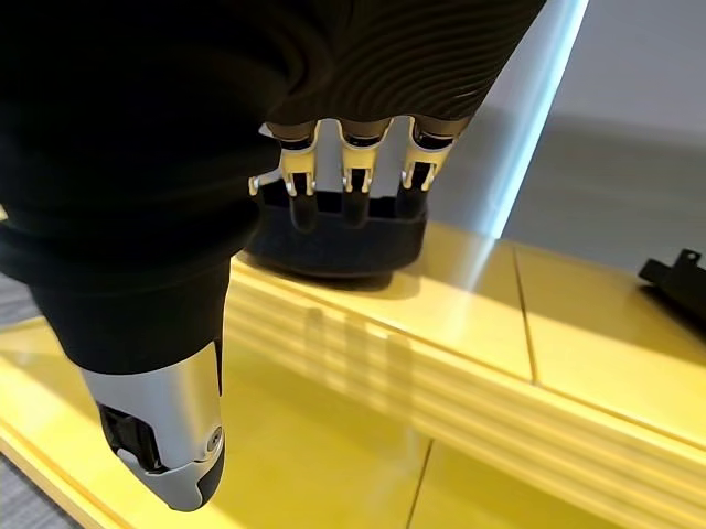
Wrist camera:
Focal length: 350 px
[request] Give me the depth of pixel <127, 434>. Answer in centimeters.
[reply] 7.6 centimeters
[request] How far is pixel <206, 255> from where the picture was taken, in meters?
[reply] 0.063 meters
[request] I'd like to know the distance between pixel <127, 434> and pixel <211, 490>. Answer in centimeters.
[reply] 2.8 centimeters
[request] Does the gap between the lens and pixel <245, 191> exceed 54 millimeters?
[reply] Yes
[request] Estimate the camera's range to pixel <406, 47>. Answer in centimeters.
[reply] 7.4 centimeters
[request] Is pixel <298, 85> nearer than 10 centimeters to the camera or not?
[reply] Yes
